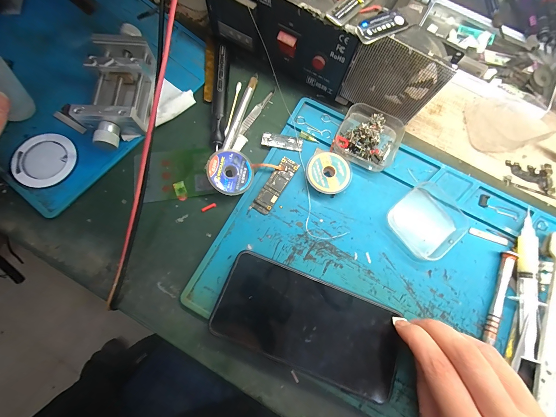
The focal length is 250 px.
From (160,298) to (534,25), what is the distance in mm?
557

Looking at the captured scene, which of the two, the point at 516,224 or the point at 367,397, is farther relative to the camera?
the point at 516,224

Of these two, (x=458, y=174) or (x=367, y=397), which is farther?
(x=458, y=174)

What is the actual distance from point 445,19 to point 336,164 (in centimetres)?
27.3

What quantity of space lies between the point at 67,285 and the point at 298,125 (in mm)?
997

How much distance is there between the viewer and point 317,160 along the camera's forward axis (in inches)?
10.05

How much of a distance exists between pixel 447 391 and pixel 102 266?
28.6cm

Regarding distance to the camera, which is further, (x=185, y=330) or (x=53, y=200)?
(x=53, y=200)

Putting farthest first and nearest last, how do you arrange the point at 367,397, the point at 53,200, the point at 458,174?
the point at 458,174, the point at 53,200, the point at 367,397

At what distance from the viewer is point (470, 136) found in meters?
0.291

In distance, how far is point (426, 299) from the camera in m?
0.237

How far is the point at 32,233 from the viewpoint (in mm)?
232

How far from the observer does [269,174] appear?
0.262m

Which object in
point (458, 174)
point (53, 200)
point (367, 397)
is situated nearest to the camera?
point (367, 397)

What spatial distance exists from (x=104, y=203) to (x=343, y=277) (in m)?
0.241

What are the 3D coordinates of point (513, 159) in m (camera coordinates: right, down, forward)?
(0.266, -0.056, 0.286)

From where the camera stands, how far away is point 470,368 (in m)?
0.167

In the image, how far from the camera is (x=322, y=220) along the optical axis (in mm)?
252

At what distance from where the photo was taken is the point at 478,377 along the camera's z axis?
0.163 m

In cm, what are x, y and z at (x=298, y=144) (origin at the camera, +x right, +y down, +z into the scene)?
(2.2, -6.8, 27.0)

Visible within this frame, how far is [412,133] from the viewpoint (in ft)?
0.946

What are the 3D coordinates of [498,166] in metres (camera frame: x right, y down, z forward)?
(0.246, -0.047, 0.283)

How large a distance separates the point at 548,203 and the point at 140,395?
580mm
